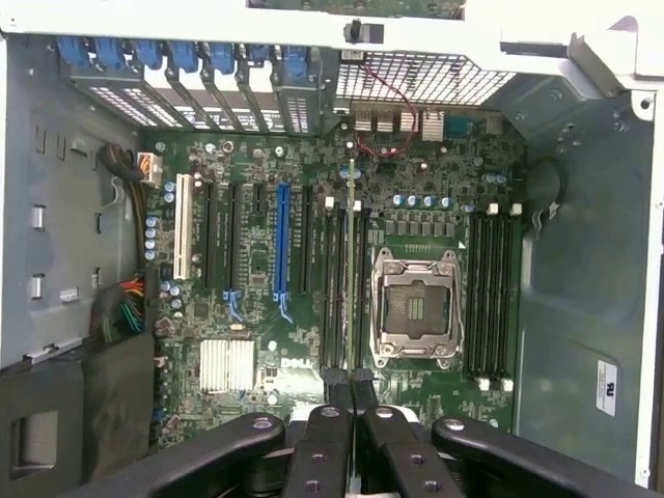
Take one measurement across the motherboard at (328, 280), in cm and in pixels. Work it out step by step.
Actual size ≈ 30.6 cm
Endpoints: (160, 288), (518, 271)
Apparent size = √((518 − 160)² + (288 − 271)²) = 358 px
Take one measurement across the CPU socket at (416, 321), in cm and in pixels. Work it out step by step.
Actual size ≈ 8.4 cm
Endpoints: (416, 260), (416, 358)
Apparent size = 358 − 260 = 98 px
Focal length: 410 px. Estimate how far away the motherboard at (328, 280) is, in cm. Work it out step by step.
Depth = focal length × actual size / apparent size = 410 × 30.6 / 358 = 35.0 cm
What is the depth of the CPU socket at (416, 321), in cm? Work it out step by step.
Depth = focal length × actual size / apparent size = 410 × 8.4 / 98 = 35.1 cm
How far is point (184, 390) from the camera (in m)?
0.348
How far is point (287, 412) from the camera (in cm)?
35.1
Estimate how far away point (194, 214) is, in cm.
34.6
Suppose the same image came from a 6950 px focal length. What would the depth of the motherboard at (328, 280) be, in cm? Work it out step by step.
Depth = focal length × actual size / apparent size = 6950 × 30.6 / 358 = 594.1 cm
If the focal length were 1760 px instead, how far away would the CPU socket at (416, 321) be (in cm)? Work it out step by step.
Depth = focal length × actual size / apparent size = 1760 × 8.4 / 98 = 150.9 cm
